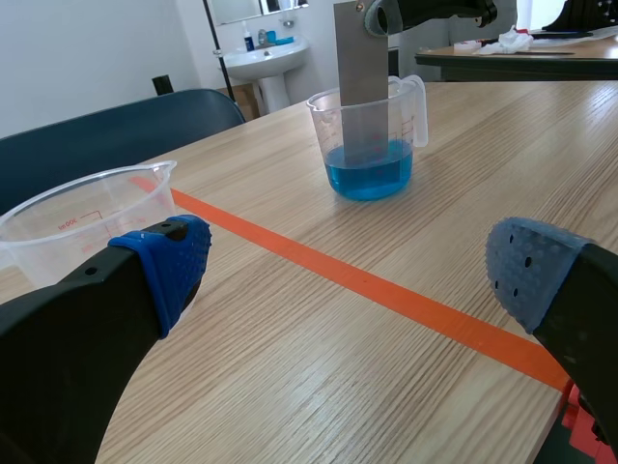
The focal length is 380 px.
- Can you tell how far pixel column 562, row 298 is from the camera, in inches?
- It's about 3.2 inches away.
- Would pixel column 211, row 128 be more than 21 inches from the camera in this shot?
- Yep.
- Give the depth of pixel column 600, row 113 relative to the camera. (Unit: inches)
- About 16.9 inches.
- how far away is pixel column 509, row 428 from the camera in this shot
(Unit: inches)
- Looks like 5.8 inches.
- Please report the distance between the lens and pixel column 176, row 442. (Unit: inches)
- Its depth is about 6.6 inches.
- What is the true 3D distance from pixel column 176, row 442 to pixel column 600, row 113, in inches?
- roughly 20.6 inches
